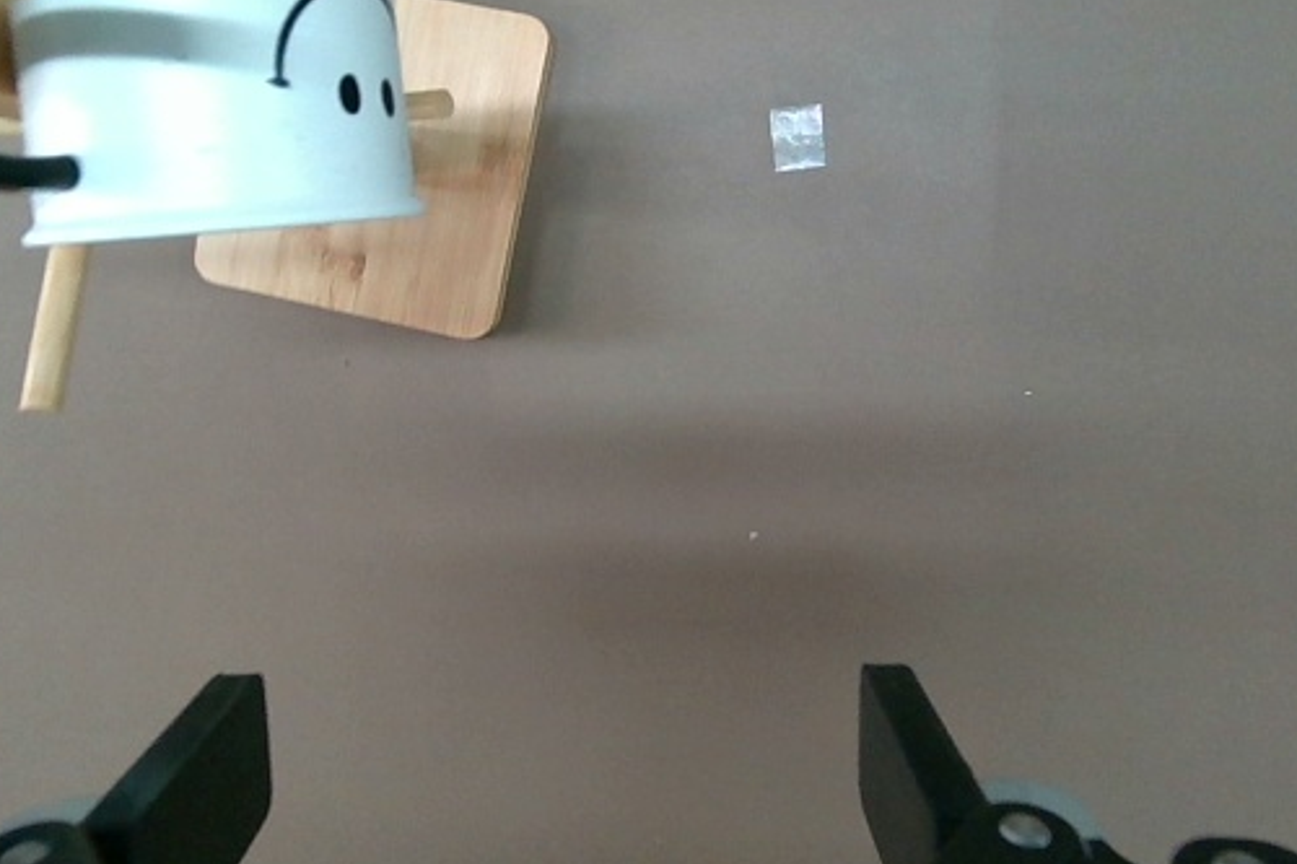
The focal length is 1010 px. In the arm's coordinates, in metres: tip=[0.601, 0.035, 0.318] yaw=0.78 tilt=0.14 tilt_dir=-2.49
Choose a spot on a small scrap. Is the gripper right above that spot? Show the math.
Small scrap: pixel (800, 138)
Going straight down, the gripper lands at: (709, 391)
Offset right in the image: about 0.045 m
Offset up in the image: about 0.120 m
Image right, in the arm's axes = (cos(yaw), sin(yaw)) = (cos(0.78), sin(0.78)) = (0.711, 0.703)
Image up, in the arm's axes = (-sin(yaw), cos(yaw)) = (-0.703, 0.711)
Move = offset right * image right + offset up * image up = 0.045 * (0.711, 0.703) + 0.120 * (-0.703, 0.711) = (-0.052, 0.117) m
Goal = tip + move = (0.601, 0.035) + (-0.052, 0.117) = (0.549, 0.152) m
Length of the move = sqrt((-0.052)^2 + 0.117^2) = 0.128 m
Lined up (within 0.02 m)? 0.128 >= 0.02, so no
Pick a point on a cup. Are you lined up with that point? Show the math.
Cup: pixel (214, 29)
Going straight down, the gripper lands at: (709, 391)
Offset right in the image: about -0.084 m
Offset up in the image: about 0.120 m
Image right, in the arm's axes = (cos(yaw), sin(yaw)) = (cos(0.78), sin(0.78)) = (0.711, 0.703)
Image up, in the arm's axes = (-sin(yaw), cos(yaw)) = (-0.703, 0.711)
Move = offset right * image right + offset up * image up = -0.084 * (0.711, 0.703) + 0.120 * (-0.703, 0.711) = (-0.144, 0.026) m
Goal = tip + move = (0.601, 0.035) + (-0.144, 0.026) = (0.457, 0.061) m
Length of the move = sqrt((-0.144)^2 + 0.026^2) = 0.146 m
Lined up (within 0.02 m)? 0.146 >= 0.02, so no
